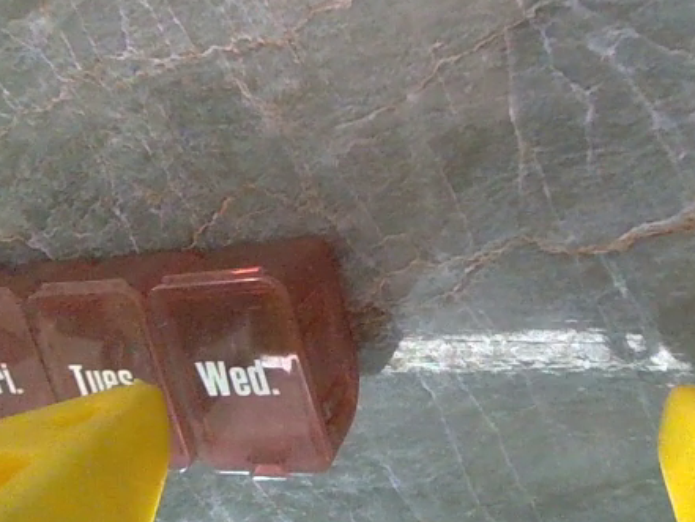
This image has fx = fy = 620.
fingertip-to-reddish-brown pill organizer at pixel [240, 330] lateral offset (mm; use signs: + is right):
-30
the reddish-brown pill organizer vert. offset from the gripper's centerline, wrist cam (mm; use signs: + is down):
-4
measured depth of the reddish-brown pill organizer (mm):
105
